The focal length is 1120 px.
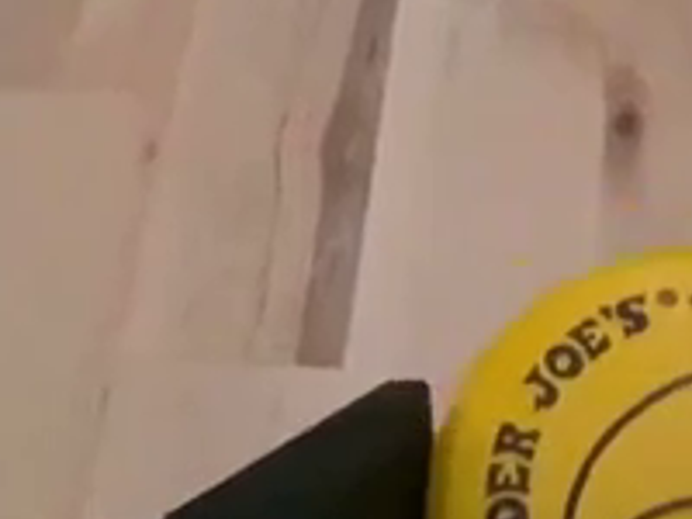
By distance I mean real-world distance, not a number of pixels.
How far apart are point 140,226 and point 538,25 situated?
0.300 feet

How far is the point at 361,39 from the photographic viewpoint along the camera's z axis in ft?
0.799

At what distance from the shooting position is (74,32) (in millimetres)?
259

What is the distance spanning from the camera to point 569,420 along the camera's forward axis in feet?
0.307

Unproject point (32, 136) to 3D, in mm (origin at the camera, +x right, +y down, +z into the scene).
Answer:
(-63, -26, 251)

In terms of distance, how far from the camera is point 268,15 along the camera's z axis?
0.251 metres

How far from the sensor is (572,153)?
22.3 centimetres

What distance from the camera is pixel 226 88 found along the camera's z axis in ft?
0.807

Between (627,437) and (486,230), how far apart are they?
5.18 inches

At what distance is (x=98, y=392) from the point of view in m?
0.226

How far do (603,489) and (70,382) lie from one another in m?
0.155

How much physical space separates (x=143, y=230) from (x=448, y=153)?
0.062 m

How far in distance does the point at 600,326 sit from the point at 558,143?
0.133 metres

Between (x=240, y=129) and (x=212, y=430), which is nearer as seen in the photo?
(x=212, y=430)

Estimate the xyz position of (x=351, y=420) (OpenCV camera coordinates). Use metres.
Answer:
(0.001, 0.013, 0.095)

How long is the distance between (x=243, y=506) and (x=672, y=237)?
15.1 cm

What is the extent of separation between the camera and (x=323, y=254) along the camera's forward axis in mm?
227

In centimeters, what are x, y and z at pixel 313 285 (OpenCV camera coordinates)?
(-0.5, 0.5, 22.4)

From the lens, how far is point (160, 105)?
0.248 m
